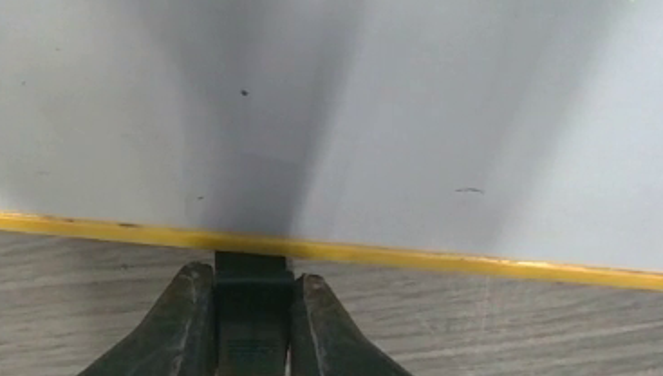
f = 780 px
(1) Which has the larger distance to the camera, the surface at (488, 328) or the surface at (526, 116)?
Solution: The surface at (488, 328) is further.
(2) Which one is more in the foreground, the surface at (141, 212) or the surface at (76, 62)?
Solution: Going with the surface at (76, 62).
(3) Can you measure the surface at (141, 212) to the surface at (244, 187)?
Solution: It's about 2.0 cm.
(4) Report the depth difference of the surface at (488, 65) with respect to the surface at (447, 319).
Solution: Approximately -7.1 cm.
